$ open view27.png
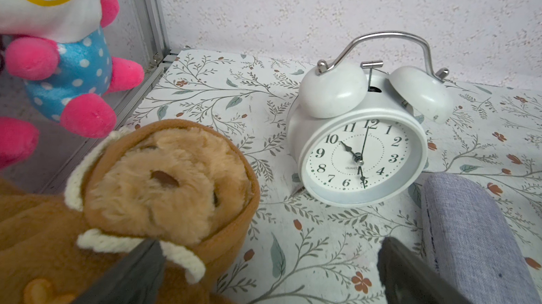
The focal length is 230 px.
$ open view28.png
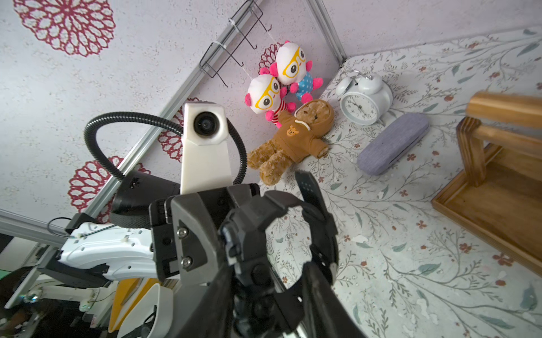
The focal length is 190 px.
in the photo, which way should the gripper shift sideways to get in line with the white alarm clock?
right
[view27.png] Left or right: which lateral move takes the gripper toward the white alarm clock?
right
